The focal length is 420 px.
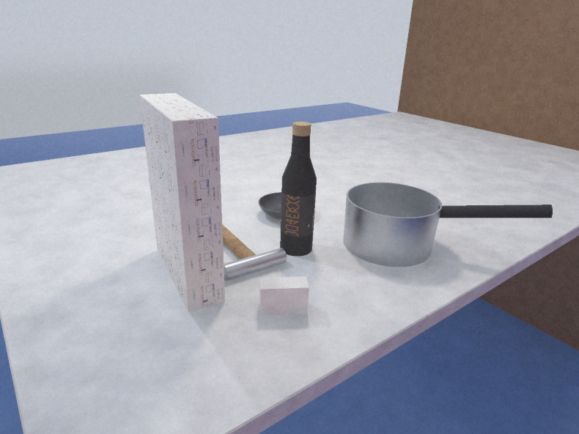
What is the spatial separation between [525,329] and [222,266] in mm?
1639

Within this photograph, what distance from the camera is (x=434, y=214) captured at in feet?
2.311

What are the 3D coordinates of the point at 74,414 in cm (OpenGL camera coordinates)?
(-22.5, -20.7, -43.5)

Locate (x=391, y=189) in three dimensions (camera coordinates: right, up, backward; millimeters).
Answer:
(205, 55, -838)

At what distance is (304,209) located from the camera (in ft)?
2.331

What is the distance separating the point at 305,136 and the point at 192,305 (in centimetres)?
31.4

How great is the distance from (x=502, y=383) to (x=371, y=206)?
41.47 inches

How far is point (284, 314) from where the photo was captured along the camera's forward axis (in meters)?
0.597

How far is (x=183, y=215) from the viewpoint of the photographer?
0.532m

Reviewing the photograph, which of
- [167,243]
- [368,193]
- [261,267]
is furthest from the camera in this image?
[368,193]

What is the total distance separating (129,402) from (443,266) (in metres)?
0.538

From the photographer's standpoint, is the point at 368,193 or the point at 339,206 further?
the point at 339,206

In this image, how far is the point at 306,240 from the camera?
0.740 m

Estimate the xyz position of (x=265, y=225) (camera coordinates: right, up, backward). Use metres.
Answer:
(-0.049, -0.017, -0.857)

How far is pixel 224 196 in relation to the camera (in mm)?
993

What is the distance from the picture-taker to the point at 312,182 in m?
0.698

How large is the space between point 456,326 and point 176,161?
159.7cm

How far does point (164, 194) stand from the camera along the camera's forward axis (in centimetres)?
59.9

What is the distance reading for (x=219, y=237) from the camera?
57.1cm

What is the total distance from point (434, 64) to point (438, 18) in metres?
0.186

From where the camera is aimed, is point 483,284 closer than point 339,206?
Yes

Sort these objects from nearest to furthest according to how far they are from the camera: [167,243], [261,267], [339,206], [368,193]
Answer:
[167,243]
[261,267]
[368,193]
[339,206]
